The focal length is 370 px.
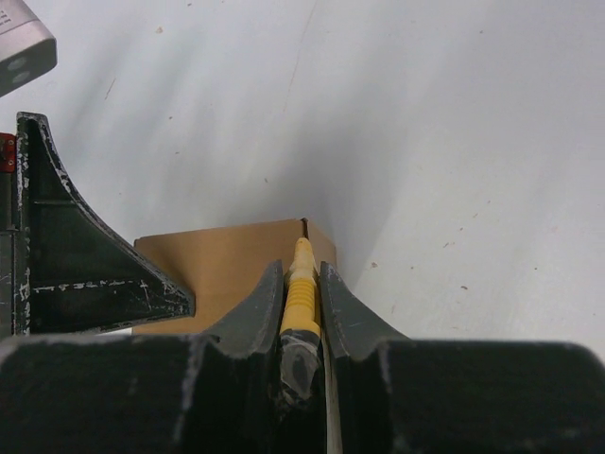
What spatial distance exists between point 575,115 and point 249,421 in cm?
32.5

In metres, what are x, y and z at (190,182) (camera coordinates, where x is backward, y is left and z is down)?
(-0.350, 0.110, -0.045)

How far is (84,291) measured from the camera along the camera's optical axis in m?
0.175

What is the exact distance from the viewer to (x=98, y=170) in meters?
0.379

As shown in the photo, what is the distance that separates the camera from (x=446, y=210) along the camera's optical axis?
28.7 cm

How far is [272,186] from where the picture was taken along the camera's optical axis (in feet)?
1.074

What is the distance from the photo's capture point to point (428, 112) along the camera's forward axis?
1.004ft

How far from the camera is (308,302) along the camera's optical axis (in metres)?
0.104

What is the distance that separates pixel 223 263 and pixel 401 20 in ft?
0.895

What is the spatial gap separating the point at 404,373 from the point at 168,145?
14.75 inches

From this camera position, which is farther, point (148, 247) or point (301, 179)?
point (301, 179)

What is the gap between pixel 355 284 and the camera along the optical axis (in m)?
0.292

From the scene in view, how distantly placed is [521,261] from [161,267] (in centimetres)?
24.8

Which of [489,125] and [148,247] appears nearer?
[148,247]

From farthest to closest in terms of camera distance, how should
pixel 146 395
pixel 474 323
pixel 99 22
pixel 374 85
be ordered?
pixel 99 22
pixel 374 85
pixel 474 323
pixel 146 395

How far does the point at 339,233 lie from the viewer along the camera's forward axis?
30.4 cm

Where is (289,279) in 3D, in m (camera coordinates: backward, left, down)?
(-0.124, 0.006, 0.017)

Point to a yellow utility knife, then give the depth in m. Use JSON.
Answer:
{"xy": [300, 288], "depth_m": 0.112}
